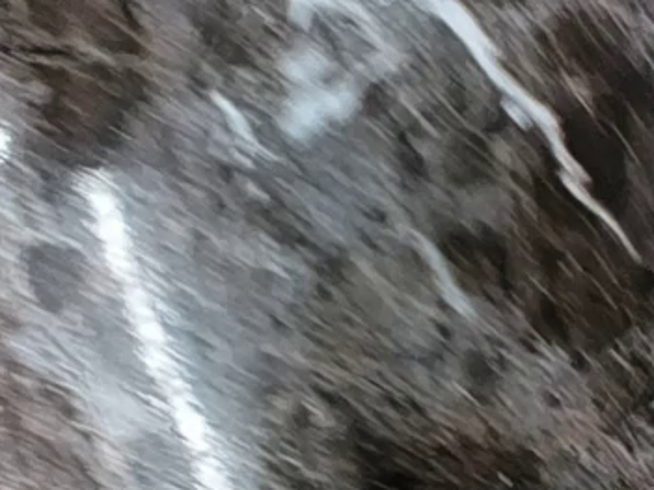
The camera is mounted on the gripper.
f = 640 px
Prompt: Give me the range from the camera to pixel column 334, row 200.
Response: About 12.2 centimeters from the camera.

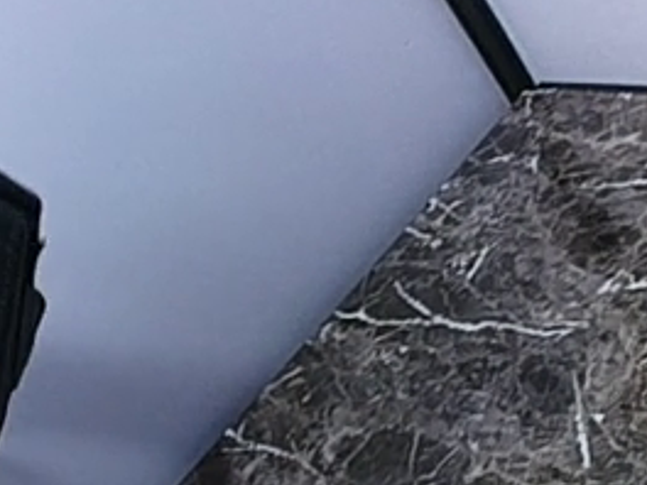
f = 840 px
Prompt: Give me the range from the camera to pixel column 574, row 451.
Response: About 55.0 centimeters from the camera.

